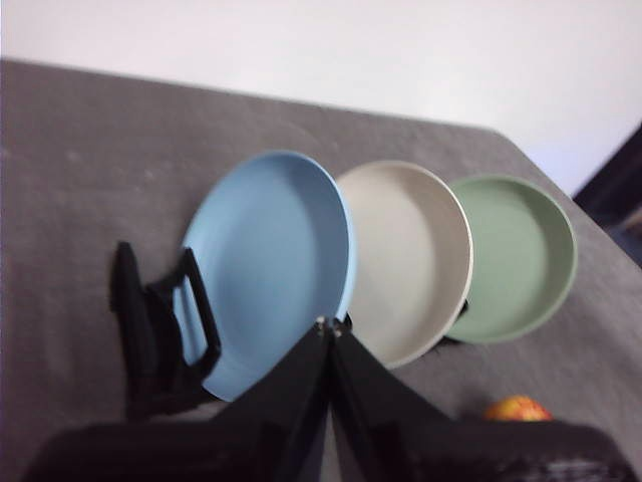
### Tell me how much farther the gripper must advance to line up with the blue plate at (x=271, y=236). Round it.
~26 centimeters.

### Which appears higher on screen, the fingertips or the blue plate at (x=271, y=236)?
The blue plate at (x=271, y=236).

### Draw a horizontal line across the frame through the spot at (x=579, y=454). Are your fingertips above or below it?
Above.

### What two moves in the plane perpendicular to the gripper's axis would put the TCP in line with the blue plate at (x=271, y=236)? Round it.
5 centimeters left, then 6 centimeters down.

